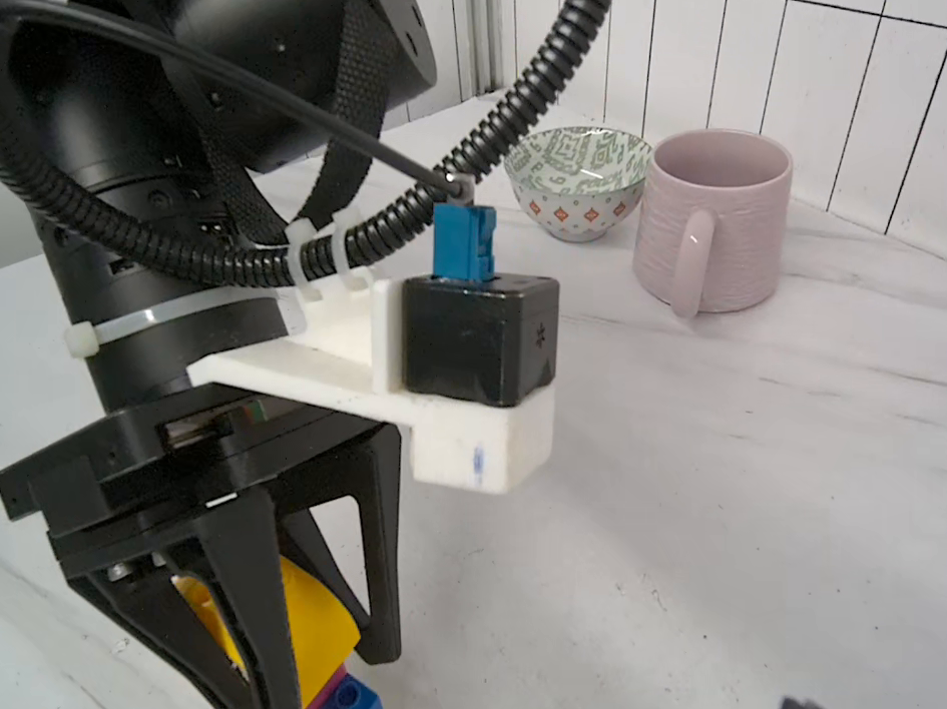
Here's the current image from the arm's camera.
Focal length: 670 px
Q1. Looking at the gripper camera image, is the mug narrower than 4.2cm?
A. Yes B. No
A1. B. No

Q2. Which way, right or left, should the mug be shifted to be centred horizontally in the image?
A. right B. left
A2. B. left

